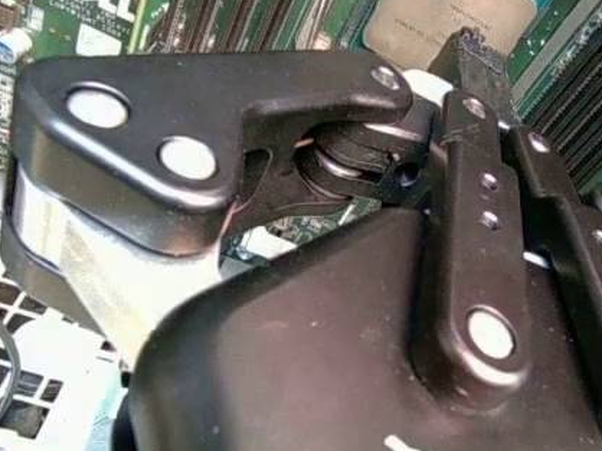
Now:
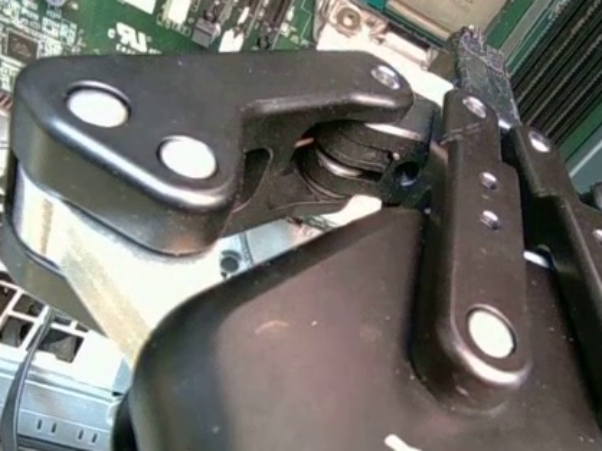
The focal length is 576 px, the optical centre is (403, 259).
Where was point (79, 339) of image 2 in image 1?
[45, 410]
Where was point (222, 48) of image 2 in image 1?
hidden
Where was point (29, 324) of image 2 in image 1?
out of view
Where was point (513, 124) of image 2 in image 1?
on the gripper
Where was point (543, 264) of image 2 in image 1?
on the gripper
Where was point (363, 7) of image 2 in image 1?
hidden
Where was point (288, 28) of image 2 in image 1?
hidden
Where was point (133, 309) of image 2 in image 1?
on the gripper
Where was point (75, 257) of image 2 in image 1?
on the gripper
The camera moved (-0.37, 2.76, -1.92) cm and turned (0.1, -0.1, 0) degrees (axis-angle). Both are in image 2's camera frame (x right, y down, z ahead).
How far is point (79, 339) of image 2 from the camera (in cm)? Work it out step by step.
Match in image 1: (45, 410)
Lens distortion: small
With the camera's turn undone = (45, 410) rotated by (-0.1, 0.1, 0) degrees = (46, 411)
Shift in y = 411 - 339 = 72 px
Pixels from centre = 411 - 259 = 152 px
Depth = (focal length · move down - pixels from centre · move ahead) / shift = (576 · 2.76 - 152 · (-1.92)) / 72 = (1589.76 - (-291.84)) / 72 = 1881.6 / 72 = 26.1 cm
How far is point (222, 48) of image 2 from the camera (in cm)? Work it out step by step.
Match in image 1: hidden, so can't triangulate
Depth ≈ 20.5 cm
